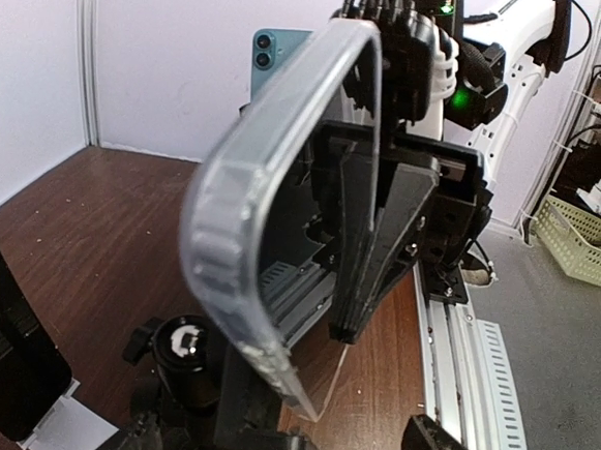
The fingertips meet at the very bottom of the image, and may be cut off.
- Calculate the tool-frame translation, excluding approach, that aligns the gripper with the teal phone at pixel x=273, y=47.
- left: 9 mm, up: 148 mm
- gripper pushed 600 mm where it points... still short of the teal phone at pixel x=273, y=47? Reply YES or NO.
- NO
